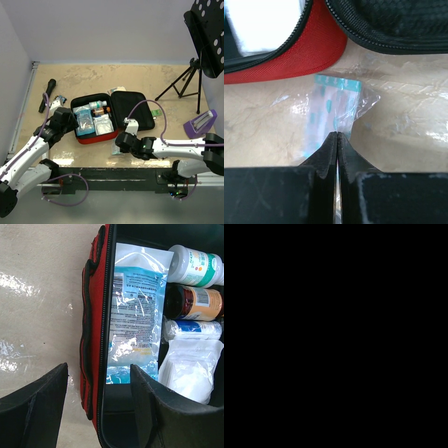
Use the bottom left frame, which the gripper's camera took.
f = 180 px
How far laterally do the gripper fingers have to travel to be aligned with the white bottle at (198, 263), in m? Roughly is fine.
0.12 meters right, roughly.
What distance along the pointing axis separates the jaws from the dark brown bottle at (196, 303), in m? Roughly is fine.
About 0.10 meters, forward only.
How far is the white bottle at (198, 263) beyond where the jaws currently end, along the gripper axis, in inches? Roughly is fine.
About 5 inches along the axis.
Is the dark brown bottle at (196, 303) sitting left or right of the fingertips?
Going by the photo, right.
